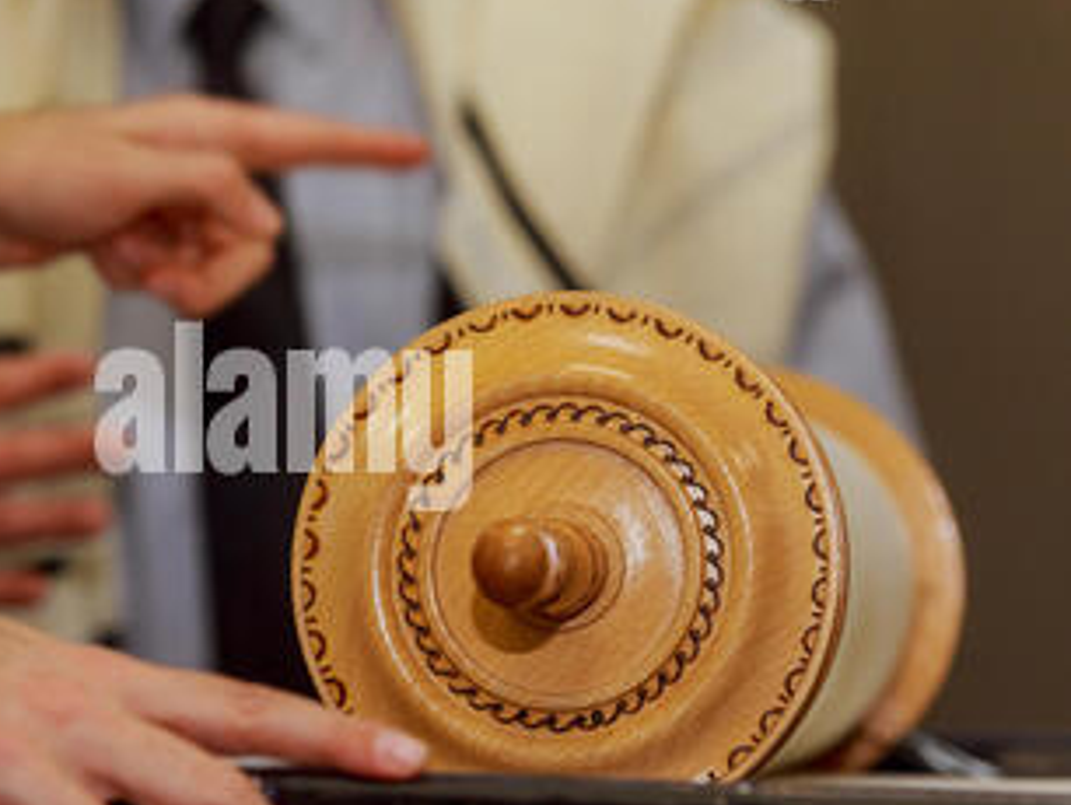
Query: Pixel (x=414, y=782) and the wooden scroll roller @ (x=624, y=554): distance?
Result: Approximately 3 inches.
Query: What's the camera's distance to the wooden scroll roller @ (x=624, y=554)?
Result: Close to 31 inches.
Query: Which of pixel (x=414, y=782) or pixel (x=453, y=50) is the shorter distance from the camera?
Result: Pretty sure it's pixel (x=414, y=782).
